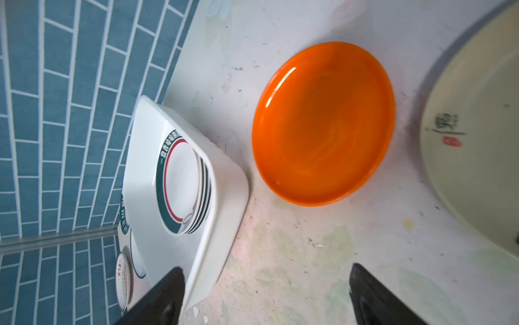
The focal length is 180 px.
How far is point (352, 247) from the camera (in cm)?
17.1
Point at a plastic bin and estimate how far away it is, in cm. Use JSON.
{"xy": [224, 191], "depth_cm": 20.6}
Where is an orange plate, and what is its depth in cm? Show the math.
Position in the image: (323, 120)
Edges: (262, 93), (385, 155)
Apparent size = √((385 - 262)² + (155 - 93)²) = 138 px
True size ≈ 14.6 cm
Depth = focal length · true size / apparent size = 180 · 14.6 / 138 = 19.0 cm
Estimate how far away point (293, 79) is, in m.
0.21
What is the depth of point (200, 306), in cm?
33.5
